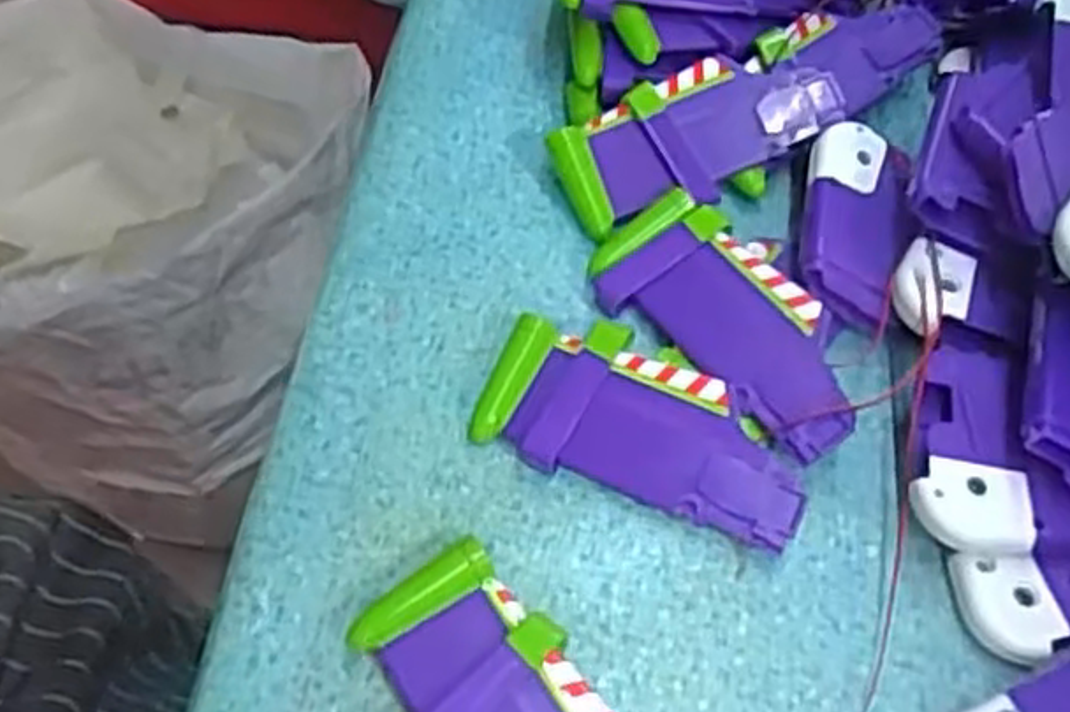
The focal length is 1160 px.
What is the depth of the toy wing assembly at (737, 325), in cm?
33.1
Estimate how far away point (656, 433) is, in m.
0.306
